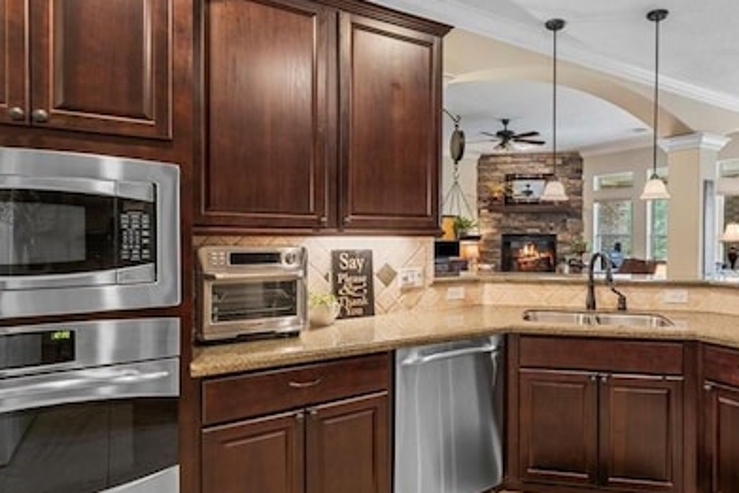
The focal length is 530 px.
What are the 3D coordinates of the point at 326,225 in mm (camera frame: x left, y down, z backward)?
(182, -99, -2592)

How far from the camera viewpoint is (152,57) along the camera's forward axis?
197 centimetres

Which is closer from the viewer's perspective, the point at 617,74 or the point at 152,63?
the point at 152,63

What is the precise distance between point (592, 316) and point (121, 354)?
7.79 ft

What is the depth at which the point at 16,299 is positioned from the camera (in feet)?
5.81

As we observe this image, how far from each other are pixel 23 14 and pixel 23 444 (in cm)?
130

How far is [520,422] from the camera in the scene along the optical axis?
2.65 m

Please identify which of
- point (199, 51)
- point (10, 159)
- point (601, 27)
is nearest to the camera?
point (10, 159)

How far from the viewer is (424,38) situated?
2809 millimetres

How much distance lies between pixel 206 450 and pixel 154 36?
146 centimetres

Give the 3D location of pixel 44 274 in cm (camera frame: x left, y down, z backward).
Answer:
(96, 9, -181)

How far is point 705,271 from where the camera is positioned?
191 inches

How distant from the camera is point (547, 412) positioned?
260 cm

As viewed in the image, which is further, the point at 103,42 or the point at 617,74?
the point at 617,74

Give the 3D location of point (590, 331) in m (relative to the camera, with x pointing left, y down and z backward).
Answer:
(-1.10, 0.42, -2.47)

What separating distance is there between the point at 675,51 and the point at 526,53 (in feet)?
4.10

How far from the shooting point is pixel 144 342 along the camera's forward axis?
1918mm

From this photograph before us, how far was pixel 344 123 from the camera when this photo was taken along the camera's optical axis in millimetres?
2618

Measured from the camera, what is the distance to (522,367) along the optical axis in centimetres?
263

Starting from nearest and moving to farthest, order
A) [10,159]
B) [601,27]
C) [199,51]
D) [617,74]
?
1. [10,159]
2. [199,51]
3. [601,27]
4. [617,74]

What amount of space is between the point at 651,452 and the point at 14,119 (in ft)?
9.43

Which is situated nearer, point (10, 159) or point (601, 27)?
point (10, 159)

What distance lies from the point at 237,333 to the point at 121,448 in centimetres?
59
